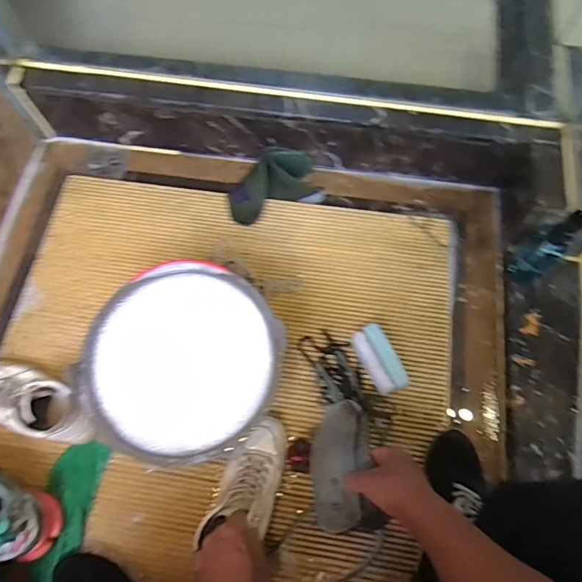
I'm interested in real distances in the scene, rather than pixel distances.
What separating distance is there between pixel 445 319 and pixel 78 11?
117.6 cm

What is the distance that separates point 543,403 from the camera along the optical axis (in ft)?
2.517

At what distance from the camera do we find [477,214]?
0.920 metres

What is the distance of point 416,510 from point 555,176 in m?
0.625

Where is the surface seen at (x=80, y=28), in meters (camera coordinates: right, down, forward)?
(-0.549, -0.685, 1.169)

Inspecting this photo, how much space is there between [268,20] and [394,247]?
791 millimetres

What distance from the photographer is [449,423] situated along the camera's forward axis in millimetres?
769

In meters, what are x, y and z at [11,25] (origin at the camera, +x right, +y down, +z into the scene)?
(-0.561, -0.532, 0.897)

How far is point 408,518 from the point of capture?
1.626ft

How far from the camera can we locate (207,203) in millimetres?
947

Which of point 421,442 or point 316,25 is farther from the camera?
point 316,25

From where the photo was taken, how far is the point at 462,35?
1.141 metres

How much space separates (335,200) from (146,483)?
0.638 m

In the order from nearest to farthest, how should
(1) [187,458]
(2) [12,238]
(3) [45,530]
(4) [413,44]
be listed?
(1) [187,458], (3) [45,530], (2) [12,238], (4) [413,44]

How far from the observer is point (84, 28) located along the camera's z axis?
3.851 ft

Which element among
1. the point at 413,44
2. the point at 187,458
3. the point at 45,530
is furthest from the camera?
the point at 413,44

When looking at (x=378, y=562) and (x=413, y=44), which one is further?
(x=413, y=44)

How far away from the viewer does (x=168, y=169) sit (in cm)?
99.5

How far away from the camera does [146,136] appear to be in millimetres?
986

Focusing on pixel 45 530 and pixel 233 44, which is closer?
pixel 45 530

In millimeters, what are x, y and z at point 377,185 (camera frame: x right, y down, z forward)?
(185, -226, 967)

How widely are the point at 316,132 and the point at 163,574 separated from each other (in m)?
0.802

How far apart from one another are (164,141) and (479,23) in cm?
84.2
